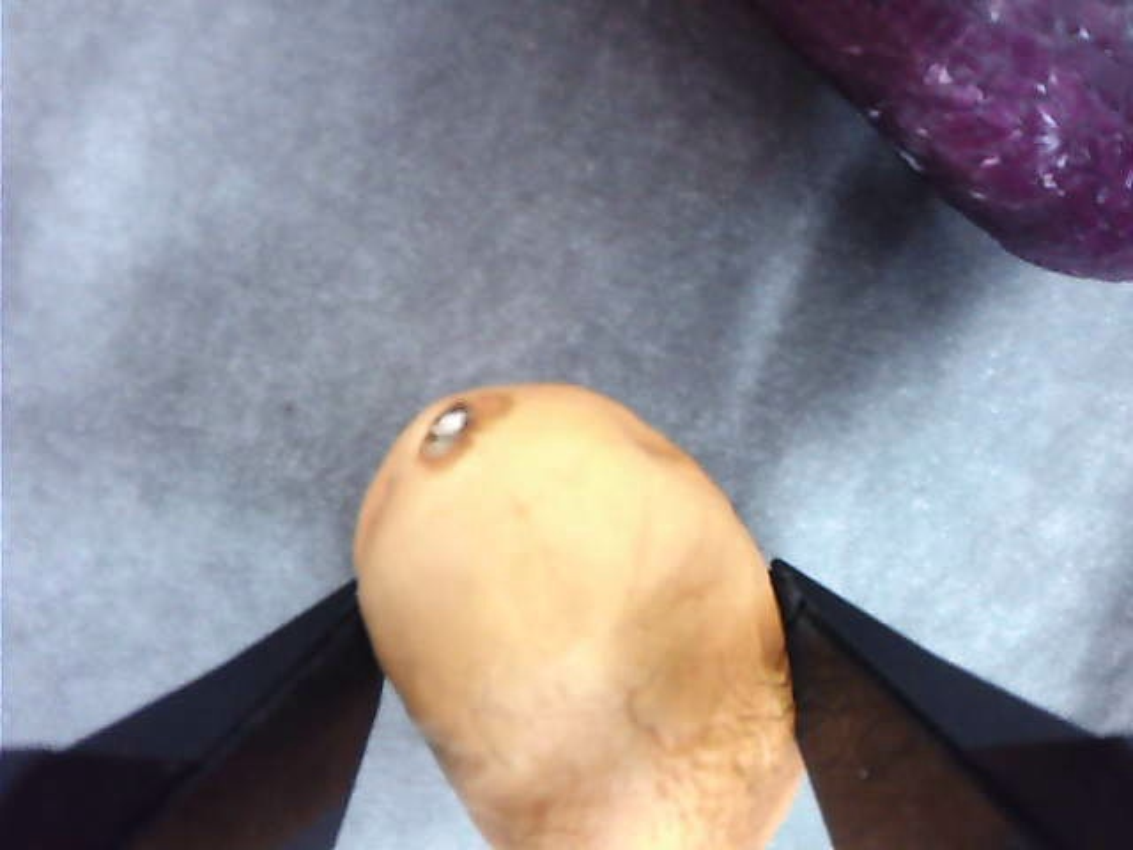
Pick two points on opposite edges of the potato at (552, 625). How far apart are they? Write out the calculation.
Physical span ≈ 5.2 cm
Endpoints: (376, 648), (772, 598)
Span in pixels = √((772 - 376)² + (648 - 598)²) = 399 px
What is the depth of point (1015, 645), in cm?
19.5
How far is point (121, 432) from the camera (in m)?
0.128
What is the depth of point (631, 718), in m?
0.093
